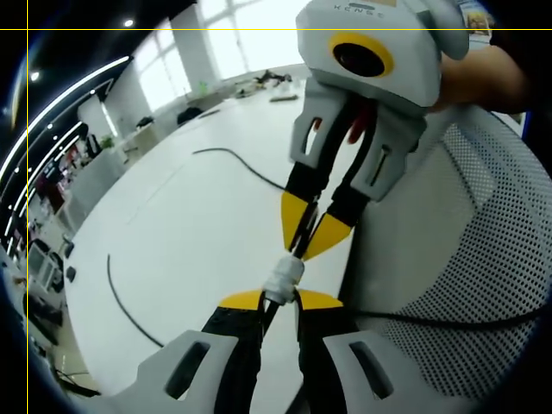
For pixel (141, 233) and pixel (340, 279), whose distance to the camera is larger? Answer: pixel (141, 233)
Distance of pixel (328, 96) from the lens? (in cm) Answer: 10.1
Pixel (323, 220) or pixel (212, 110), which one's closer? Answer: pixel (323, 220)
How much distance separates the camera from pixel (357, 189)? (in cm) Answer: 10.5
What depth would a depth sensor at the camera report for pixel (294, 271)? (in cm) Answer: 11.5
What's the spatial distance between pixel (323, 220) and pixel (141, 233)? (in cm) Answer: 45.6
